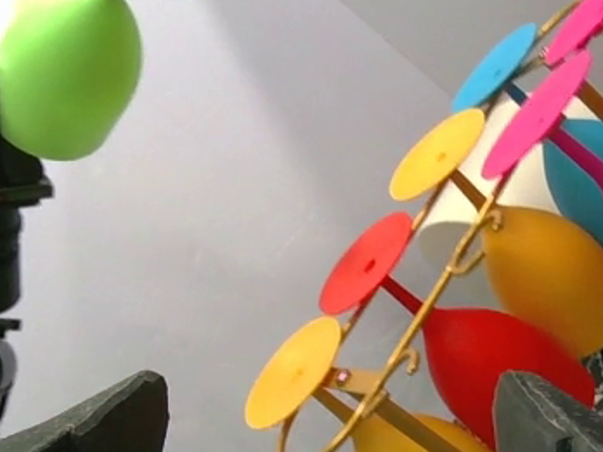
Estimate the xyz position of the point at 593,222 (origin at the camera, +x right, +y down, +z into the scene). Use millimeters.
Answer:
(195, -3, 441)

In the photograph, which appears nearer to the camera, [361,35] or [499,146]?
[499,146]

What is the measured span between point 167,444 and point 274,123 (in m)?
0.44

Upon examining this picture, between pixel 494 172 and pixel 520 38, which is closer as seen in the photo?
pixel 494 172

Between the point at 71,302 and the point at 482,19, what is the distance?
0.62 metres

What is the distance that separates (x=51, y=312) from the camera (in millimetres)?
836

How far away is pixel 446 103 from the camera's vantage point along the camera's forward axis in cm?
103.5

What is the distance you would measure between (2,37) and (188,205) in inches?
20.41

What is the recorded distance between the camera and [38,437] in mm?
100

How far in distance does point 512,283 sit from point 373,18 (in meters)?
0.67

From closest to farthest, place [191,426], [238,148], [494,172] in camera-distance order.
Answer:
[494,172] → [191,426] → [238,148]

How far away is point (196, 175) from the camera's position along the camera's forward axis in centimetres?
91.4

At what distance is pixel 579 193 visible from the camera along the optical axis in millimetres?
442

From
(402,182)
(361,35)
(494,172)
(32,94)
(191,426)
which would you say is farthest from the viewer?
(361,35)

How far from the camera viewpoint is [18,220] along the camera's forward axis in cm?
49.3

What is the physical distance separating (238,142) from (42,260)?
28.7 centimetres

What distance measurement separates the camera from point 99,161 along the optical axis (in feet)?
2.90

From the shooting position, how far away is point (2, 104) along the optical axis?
40.7 cm

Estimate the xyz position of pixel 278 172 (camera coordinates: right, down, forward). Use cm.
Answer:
(-3.0, -7.0, 94.4)

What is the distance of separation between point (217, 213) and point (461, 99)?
1.647 ft

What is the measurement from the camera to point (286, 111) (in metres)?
0.96

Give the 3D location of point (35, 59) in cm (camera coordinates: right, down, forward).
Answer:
(-13.7, -8.5, 37.9)

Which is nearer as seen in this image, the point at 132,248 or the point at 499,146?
the point at 499,146
